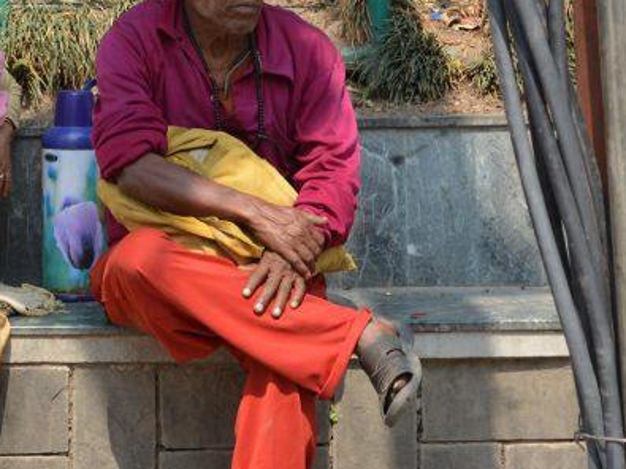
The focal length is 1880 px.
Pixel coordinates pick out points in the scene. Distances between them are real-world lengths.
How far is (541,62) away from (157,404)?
243 cm

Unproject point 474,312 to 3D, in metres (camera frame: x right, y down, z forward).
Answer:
(0.42, 0.20, 4.94)

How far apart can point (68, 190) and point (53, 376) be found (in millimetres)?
688

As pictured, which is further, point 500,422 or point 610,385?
point 500,422

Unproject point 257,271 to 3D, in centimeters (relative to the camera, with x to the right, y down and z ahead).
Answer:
(-13, 9, 441)

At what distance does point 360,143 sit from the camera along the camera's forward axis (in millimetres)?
5542

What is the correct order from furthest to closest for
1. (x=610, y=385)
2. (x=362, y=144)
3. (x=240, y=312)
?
(x=362, y=144)
(x=240, y=312)
(x=610, y=385)

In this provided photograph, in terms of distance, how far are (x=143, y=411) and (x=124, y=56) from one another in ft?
2.91

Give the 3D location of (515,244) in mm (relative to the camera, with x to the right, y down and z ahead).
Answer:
(596, 30, 5609)

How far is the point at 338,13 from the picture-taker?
21.2 ft

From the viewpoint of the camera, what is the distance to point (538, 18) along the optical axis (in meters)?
2.45

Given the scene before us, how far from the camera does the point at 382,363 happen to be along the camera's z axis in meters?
4.37

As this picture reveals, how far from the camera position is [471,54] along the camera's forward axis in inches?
247

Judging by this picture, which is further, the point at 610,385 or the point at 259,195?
the point at 259,195

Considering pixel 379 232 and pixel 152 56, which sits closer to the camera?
pixel 152 56

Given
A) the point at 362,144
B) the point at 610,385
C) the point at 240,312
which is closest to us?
the point at 610,385

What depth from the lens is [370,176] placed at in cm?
557

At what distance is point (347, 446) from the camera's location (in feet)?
15.5

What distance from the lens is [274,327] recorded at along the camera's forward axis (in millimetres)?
4404

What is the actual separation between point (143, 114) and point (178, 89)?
17 centimetres

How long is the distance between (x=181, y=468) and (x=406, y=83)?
5.74 feet

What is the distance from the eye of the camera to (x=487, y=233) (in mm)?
5602

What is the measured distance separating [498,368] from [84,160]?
4.13 ft
